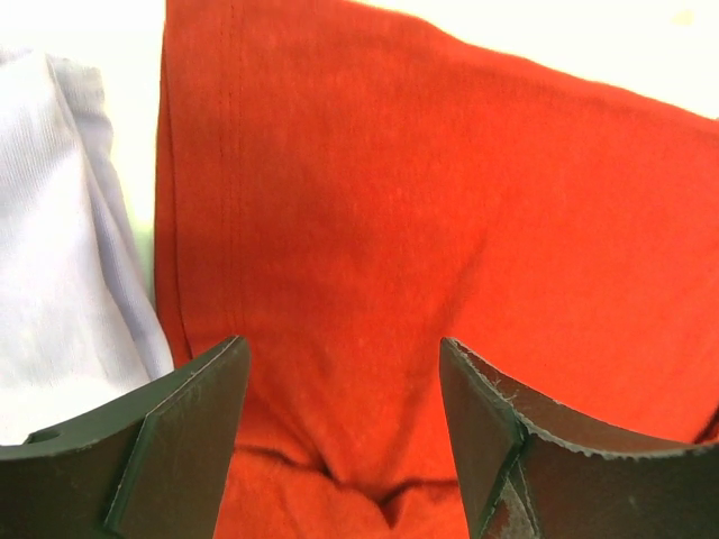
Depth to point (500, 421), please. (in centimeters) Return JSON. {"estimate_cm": 8.5}
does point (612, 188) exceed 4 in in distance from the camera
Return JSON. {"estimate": true}
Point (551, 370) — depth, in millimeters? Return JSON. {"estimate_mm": 260}
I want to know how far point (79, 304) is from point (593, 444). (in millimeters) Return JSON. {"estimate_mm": 144}
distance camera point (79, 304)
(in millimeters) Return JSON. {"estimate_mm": 136}
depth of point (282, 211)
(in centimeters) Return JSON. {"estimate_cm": 17.6}
